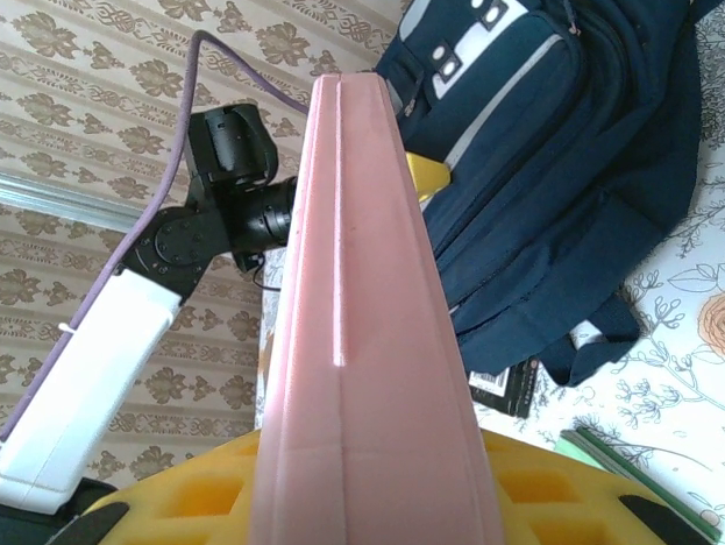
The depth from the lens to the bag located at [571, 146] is 27 cm.
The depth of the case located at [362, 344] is 7 cm.
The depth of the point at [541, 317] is 27 cm.
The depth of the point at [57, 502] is 32 cm.
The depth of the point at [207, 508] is 7 cm.
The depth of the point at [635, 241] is 26 cm.
